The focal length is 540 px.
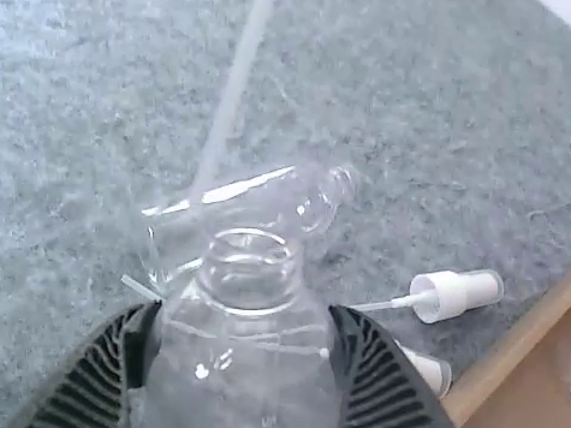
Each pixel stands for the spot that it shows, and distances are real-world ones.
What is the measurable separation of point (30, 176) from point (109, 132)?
0.152ft

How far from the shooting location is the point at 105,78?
30.6 centimetres

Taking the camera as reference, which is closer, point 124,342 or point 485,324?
point 124,342

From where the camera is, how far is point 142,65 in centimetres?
31.7

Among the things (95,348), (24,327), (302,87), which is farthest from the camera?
(302,87)

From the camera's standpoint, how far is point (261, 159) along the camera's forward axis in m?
0.296

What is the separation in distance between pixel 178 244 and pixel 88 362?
16.1cm

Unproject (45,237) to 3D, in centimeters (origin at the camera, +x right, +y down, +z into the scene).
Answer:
(-11.2, 1.1, 25.0)

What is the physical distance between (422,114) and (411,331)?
0.141m

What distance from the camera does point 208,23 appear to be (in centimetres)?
34.6

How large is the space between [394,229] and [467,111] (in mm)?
109

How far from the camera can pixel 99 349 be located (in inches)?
4.07

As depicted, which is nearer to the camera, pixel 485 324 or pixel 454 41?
pixel 485 324

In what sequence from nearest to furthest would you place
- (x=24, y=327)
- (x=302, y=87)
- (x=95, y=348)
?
(x=95, y=348) → (x=24, y=327) → (x=302, y=87)

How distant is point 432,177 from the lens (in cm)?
31.3

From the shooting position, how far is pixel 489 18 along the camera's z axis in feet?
1.329

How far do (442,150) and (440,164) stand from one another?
10 millimetres

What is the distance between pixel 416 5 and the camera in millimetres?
396

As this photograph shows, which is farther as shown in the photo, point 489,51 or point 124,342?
point 489,51

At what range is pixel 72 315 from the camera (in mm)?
234

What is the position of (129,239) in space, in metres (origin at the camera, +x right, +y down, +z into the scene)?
(-0.075, 0.012, 0.257)

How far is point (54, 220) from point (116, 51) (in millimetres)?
118

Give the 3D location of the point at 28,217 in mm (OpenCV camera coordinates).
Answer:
(-122, 1, 254)
